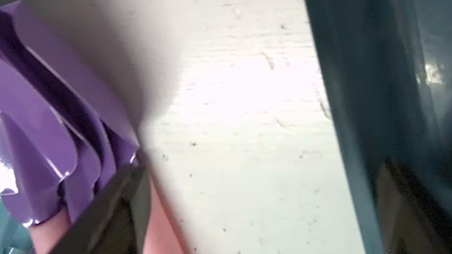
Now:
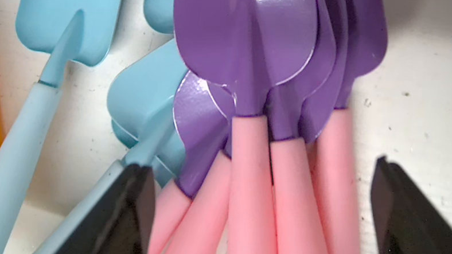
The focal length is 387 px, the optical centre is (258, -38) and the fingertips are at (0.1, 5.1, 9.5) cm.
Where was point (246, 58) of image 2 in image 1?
[19, 173]
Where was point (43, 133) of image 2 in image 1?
out of view
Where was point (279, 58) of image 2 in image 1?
[51, 158]
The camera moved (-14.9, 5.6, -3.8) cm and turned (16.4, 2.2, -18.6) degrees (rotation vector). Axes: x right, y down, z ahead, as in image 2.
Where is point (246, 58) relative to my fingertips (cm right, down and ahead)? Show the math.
In image 1: (19, 173)
Lens distortion: small
With the camera's turn undone = (19, 173) rotated by (-16.4, -2.2, 18.6) degrees = (-142, 234)
Parallax in x = -142 - 246 = -388 px
Pixels from centre = -142 - 258 = -400 px
Depth = (focal length * move right - pixels from centre * move ahead) / parallax = (387 * (-14.9) - (-400) * (-3.8)) / (-388) = (-5766.3 - 1520) / (-388) = -7286.3 / (-388) = 18.8 cm
Right of the camera: about -0.6 cm
Down from the camera: about 4.4 cm
From the fingertips = (right, down, depth) - fingertips = (-0.6, 4.4, 18.8) - (0.1, 5.1, 9.5) = (-0.7, -0.7, 9.3) cm
Would the fingertips close on that exact spot? no
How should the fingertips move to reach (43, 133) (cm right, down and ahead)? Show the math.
In image 1: out of view, so can't triangulate
Depth: about 22.3 cm
Right of the camera: about -12.4 cm
Down from the camera: about 9.2 cm
From the fingertips = (right, down, depth) - fingertips = (-12.4, 9.2, 22.3) - (0.1, 5.1, 9.5) = (-12.5, 4.1, 12.8) cm
Would the fingertips close on that exact spot? no
